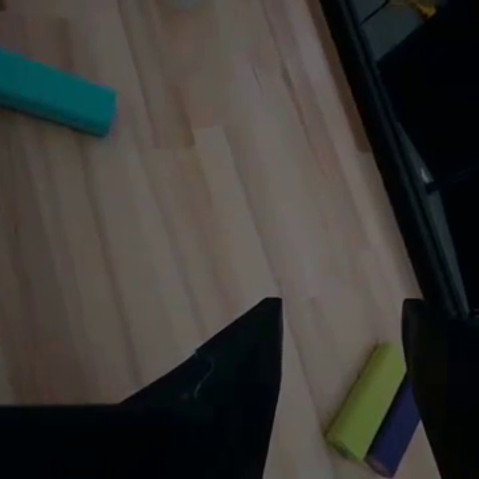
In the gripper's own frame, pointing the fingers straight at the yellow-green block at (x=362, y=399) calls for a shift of 28 millimetres right and 129 millimetres down.
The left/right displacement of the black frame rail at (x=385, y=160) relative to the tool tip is 58 millimetres right.
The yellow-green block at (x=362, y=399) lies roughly 179 millimetres from the fingertips.
